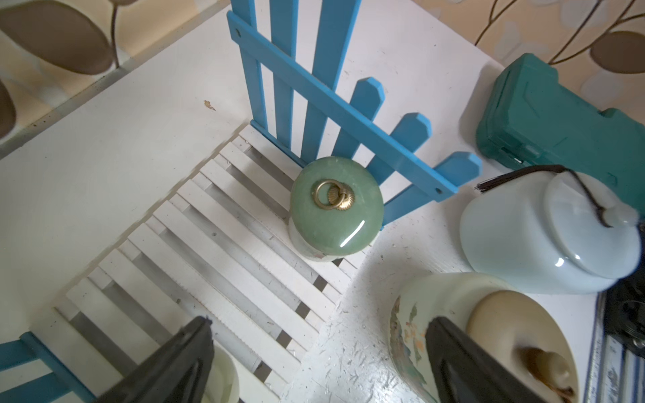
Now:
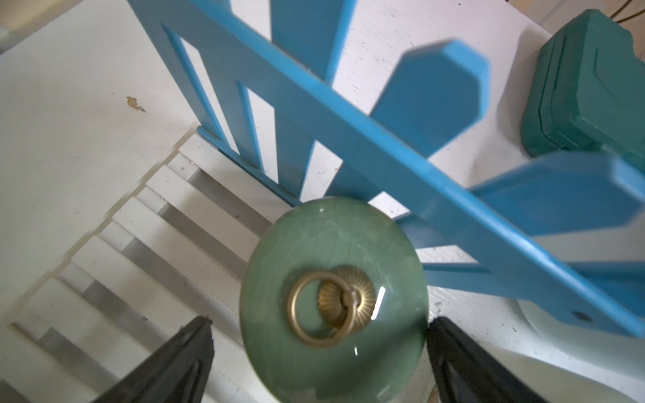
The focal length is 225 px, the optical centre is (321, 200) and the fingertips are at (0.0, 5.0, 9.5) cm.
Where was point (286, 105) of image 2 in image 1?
[314, 100]
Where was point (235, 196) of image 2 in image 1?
[273, 163]
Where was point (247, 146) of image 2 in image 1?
[283, 132]
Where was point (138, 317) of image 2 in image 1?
[217, 229]
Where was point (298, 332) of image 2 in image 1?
[317, 203]
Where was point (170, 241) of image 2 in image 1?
[234, 186]
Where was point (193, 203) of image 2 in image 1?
[247, 165]
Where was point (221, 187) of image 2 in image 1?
[264, 158]
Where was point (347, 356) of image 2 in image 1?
[338, 216]
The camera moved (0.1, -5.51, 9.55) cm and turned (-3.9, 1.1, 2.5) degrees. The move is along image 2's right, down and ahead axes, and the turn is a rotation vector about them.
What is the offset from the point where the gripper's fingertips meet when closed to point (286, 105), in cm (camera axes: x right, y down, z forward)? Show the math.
In image 1: (314, 100)
Lens distortion: small, but non-square pixels can throw off triangulation
Depth by eye ≈ 7.5 cm
Right of the camera ≈ -1.2 cm
Down from the camera ≈ -3.0 cm
Offset = (right, down, depth) − fingertips = (-1.2, -3.0, 7.5) − (0.0, 5.0, 9.5) = (-1.2, -8.0, -2.0) cm
Between the fingers? no
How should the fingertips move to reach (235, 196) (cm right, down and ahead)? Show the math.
In image 1: (273, 163)
Lens distortion: small, but non-square pixels can throw off triangulation
Depth by eye ≈ 18.1 cm
Right of the camera = (x − centre x) × depth ÷ focal length = (235 − 321) × 18.1 ÷ 225 = -6.9 cm
Down from the camera = (y − centre y) × depth ÷ focal length = (196 − 200) × 18.1 ÷ 225 = -0.3 cm
Offset = (right, down, depth) − fingertips = (-6.9, -0.3, 18.1) − (0.0, 5.0, 9.5) = (-6.9, -5.3, 8.6) cm
Between the fingers? no
